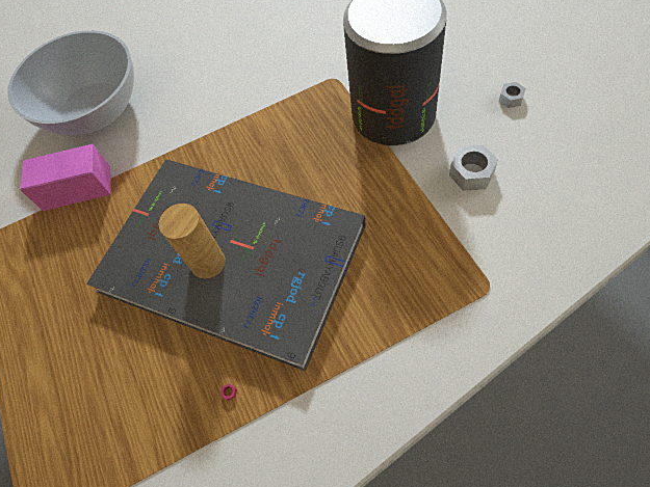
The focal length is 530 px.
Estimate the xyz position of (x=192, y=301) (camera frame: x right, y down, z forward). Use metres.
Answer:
(-0.098, 0.043, 0.390)

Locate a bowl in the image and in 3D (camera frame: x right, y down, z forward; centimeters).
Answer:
(74, 83), at (-25.0, -16.0, 52.7)

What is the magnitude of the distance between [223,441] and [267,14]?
0.428 m

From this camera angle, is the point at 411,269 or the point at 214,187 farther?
the point at 214,187

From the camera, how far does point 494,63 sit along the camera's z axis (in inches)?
19.33

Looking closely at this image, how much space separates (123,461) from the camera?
1.174 ft

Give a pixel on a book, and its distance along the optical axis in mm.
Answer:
[259,271], 396 mm

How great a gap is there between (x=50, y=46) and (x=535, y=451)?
117.6cm

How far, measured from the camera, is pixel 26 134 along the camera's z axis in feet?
1.689

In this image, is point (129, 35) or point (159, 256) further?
point (129, 35)

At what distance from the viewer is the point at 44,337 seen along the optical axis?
408 mm

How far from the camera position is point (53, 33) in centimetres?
58.3

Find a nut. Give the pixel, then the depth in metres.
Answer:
(224, 391), 0.370 metres

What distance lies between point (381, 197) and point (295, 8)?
0.256 meters

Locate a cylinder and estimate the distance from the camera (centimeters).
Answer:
(191, 240), 35.0 centimeters

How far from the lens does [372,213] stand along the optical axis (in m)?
0.428

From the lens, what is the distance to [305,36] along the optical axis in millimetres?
536

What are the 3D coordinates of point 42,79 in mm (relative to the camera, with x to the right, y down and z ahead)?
(-274, -159, 511)

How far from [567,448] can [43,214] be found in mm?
1150

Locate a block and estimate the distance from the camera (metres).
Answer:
[66, 178], 0.437 metres

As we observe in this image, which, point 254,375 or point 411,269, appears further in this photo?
point 411,269

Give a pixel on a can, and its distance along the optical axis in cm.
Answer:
(394, 64), 37.3 cm

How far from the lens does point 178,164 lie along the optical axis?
45.3cm
